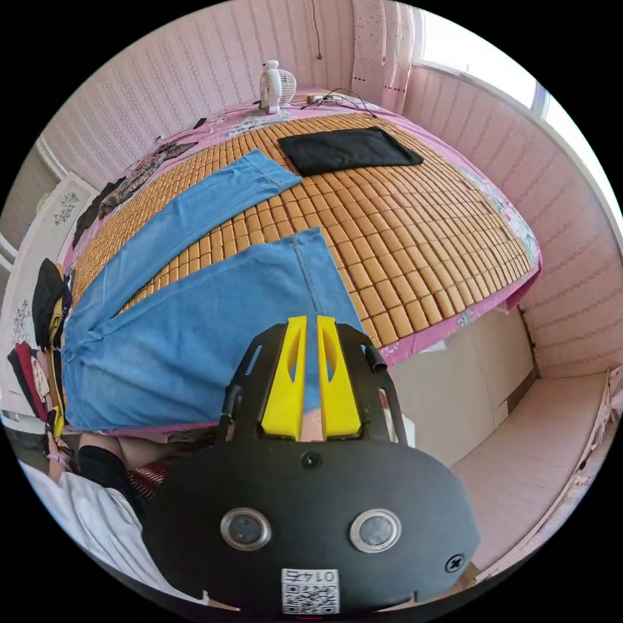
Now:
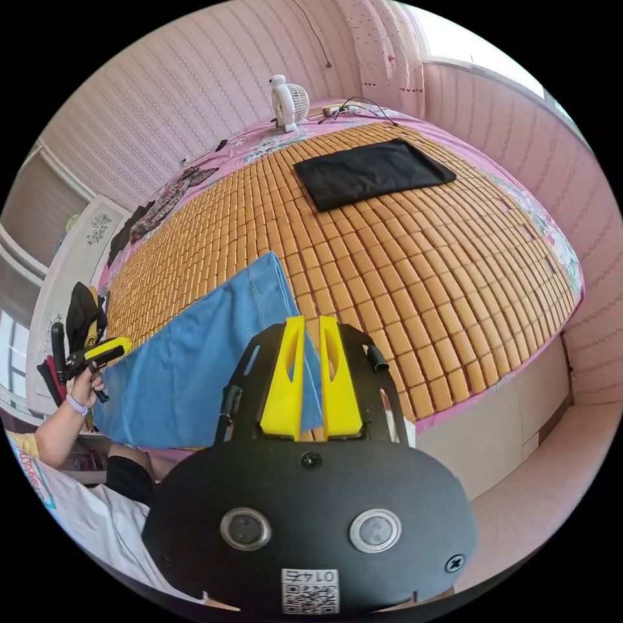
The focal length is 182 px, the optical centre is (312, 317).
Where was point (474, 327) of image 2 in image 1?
[438, 265]
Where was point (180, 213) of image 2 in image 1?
[156, 182]
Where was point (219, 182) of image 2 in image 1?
[198, 153]
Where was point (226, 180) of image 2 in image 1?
[207, 151]
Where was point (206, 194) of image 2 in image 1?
[185, 164]
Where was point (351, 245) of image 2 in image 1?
[330, 201]
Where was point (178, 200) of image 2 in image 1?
[153, 172]
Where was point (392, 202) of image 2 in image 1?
[367, 173]
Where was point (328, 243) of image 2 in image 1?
[310, 198]
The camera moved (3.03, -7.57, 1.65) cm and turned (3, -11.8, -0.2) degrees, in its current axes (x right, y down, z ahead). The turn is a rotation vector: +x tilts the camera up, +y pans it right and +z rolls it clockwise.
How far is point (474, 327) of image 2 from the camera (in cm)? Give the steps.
Match in image 1: (438, 265)
Lens distortion: too large to triangulate
Depth ~ 16.7 cm
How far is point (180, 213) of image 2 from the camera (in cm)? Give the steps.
Match in image 1: (156, 182)
Lens distortion: too large to triangulate
Depth ~ 53.5 cm
